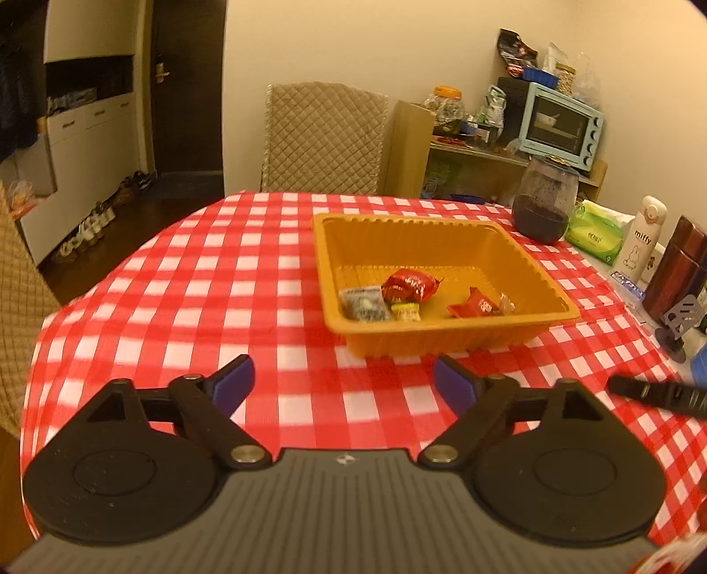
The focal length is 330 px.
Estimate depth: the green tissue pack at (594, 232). about 22.5 inches
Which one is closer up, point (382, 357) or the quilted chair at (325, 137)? point (382, 357)
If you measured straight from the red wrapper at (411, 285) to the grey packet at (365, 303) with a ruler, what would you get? about 2.5 inches
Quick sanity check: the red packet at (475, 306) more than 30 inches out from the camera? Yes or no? no
